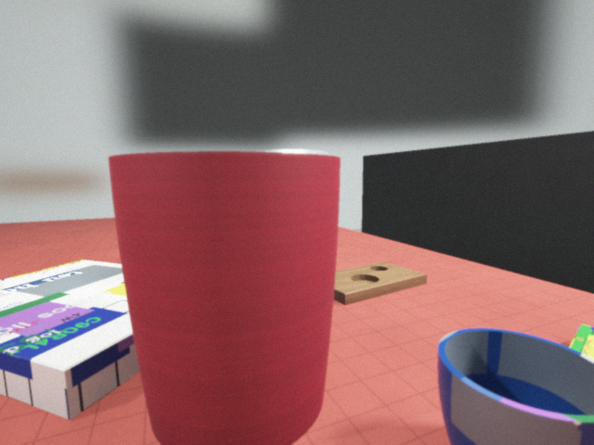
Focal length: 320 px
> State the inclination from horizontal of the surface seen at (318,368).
84 deg
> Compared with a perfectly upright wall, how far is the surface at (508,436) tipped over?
4 deg
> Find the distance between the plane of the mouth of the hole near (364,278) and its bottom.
0.006 m
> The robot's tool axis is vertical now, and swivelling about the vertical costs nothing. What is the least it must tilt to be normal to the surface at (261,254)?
87 deg
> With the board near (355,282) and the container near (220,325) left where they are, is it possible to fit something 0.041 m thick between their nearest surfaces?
yes
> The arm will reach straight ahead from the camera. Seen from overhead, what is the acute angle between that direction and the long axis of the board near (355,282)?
59 deg
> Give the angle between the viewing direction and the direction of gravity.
82 deg
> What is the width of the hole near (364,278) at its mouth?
0.026 m
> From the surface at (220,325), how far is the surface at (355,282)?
0.202 m
